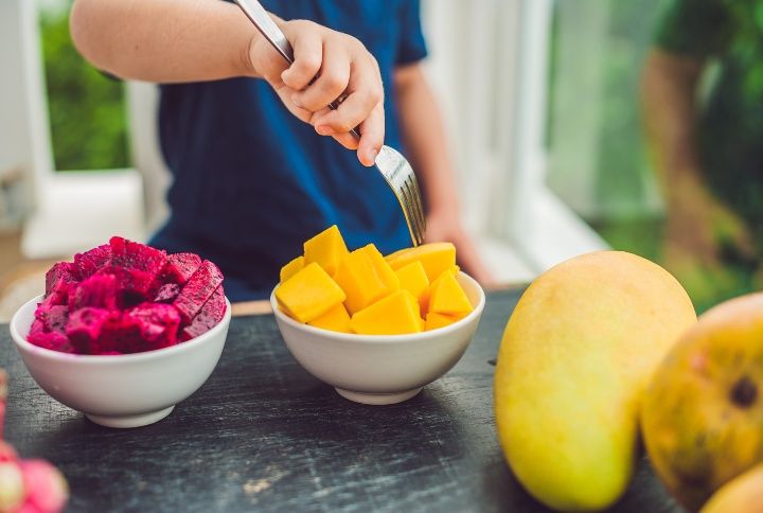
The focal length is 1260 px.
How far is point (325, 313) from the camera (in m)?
0.706
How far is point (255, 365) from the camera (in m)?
0.786
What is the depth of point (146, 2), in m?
0.892
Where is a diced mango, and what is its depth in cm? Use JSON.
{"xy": [309, 294], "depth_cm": 69.9}
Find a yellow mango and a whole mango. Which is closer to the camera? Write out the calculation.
Yellow mango: pixel (389, 316), depth: about 69.3 cm
Whole mango: pixel (583, 374), depth: about 62.5 cm
Comparison: 62.5 < 69.3
Answer: whole mango
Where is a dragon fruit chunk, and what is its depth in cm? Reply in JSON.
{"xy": [198, 290], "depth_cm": 69.1}
